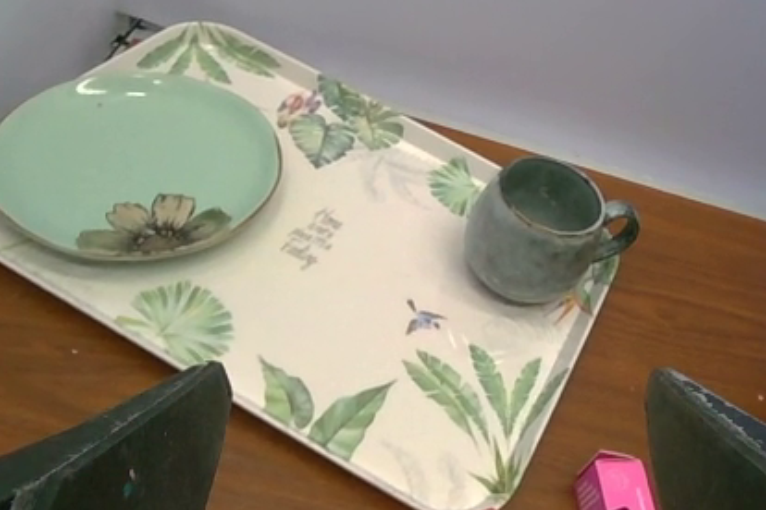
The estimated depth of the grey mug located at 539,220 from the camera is 0.535 m.
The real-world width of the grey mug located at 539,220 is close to 0.108 m.
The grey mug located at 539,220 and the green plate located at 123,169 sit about 0.306 m from each other.
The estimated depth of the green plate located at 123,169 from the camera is 0.521 m.
